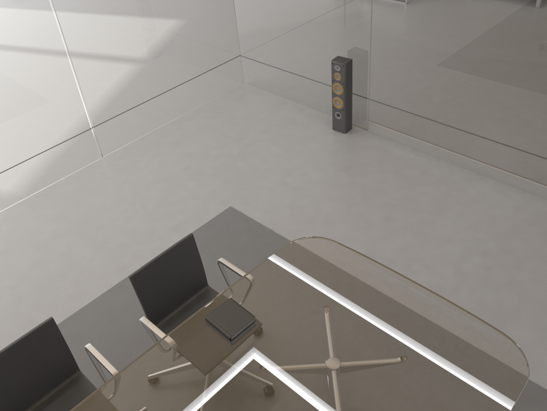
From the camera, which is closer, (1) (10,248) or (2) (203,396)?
(2) (203,396)

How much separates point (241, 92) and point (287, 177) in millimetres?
1685

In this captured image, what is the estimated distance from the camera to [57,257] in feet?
13.7

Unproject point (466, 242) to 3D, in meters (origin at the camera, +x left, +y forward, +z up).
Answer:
(-1.37, 3.94, -0.26)

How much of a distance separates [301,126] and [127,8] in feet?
6.25

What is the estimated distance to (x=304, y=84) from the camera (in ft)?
18.0

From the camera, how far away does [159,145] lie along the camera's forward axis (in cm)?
530

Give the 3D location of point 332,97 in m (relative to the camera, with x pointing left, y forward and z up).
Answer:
(-0.54, 5.03, 0.99)

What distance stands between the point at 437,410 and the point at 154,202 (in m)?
3.03

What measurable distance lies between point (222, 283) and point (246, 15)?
9.88 feet

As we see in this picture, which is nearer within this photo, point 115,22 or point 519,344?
point 519,344

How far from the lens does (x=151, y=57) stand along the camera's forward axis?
5160mm

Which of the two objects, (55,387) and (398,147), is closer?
(55,387)

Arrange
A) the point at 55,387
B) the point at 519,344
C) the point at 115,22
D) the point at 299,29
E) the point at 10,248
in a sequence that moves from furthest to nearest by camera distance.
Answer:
the point at 299,29, the point at 115,22, the point at 10,248, the point at 519,344, the point at 55,387

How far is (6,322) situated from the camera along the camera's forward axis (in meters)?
3.71

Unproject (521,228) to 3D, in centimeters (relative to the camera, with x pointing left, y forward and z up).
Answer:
(-179, 401, -17)

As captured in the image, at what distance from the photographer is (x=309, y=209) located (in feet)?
14.3

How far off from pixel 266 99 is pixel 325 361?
3.89 m

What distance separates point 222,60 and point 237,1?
0.62 metres

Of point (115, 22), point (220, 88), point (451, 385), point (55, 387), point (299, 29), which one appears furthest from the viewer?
point (220, 88)

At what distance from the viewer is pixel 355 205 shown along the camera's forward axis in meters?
4.36

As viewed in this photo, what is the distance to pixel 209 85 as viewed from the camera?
582cm

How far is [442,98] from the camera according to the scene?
174 inches
